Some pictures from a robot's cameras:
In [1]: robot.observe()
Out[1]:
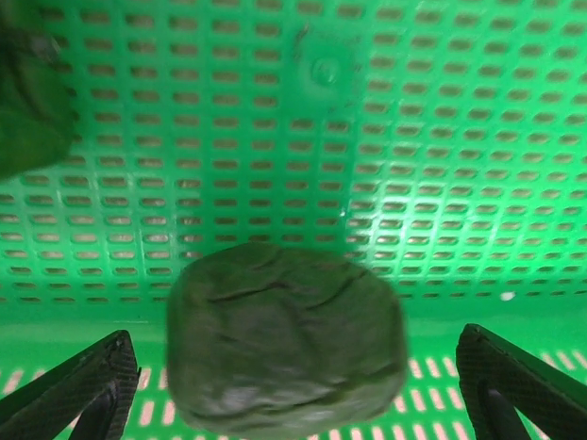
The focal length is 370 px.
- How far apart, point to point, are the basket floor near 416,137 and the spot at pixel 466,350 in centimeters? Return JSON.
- {"estimate_cm": 6.8}
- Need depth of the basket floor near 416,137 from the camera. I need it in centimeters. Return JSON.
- {"estimate_cm": 12.3}
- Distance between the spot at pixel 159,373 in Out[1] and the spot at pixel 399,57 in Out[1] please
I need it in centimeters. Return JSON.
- {"estimate_cm": 13.5}
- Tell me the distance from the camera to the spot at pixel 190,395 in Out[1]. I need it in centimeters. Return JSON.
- {"estimate_cm": 8.6}
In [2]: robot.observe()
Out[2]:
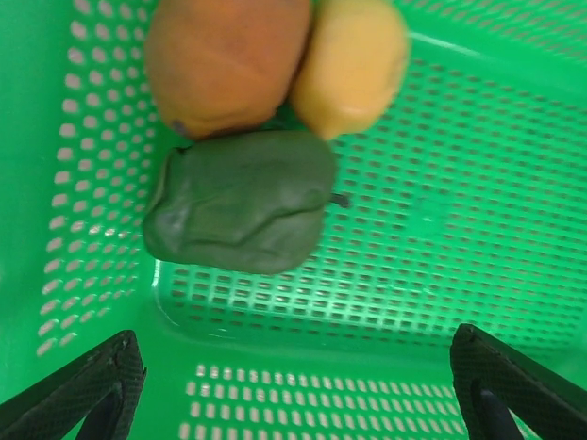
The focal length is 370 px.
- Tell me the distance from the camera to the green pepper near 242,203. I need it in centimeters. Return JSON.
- {"estimate_cm": 14.6}
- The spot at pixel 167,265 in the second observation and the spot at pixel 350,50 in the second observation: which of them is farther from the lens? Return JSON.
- {"estimate": "spot at pixel 167,265 in the second observation"}
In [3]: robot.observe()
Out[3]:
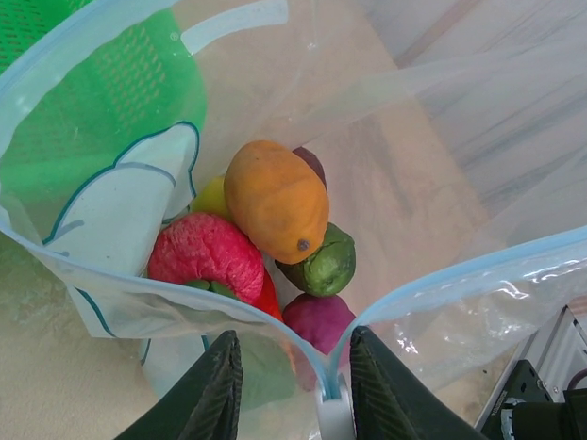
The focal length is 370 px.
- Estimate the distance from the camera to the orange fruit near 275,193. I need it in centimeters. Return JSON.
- {"estimate_cm": 21.3}
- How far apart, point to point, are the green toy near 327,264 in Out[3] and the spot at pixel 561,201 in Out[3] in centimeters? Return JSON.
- {"estimate_cm": 53.6}
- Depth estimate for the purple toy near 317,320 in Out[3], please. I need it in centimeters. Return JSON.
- {"estimate_cm": 24.2}
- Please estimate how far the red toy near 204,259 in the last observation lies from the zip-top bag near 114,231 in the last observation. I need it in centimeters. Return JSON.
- {"estimate_cm": 6.0}
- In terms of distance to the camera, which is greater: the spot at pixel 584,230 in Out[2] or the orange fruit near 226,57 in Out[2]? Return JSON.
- {"estimate": "spot at pixel 584,230 in Out[2]"}
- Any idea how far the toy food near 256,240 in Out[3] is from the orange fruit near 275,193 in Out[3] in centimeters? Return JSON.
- {"estimate_cm": 3.2}
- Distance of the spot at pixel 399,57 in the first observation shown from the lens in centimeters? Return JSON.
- {"estimate_cm": 11.2}
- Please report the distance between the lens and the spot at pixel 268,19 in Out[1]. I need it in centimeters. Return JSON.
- {"estimate_cm": 10.4}
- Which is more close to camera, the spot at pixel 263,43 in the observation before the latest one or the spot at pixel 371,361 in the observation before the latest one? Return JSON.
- {"estimate": "spot at pixel 263,43 in the observation before the latest one"}
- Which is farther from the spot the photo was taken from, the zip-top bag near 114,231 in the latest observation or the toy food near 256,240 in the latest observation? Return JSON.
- {"estimate": "toy food"}
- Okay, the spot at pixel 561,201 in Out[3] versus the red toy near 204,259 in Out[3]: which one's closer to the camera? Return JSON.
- {"estimate": "red toy near 204,259 in Out[3]"}
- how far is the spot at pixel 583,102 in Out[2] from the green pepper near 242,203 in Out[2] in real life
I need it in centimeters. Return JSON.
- {"estimate_cm": 22.4}
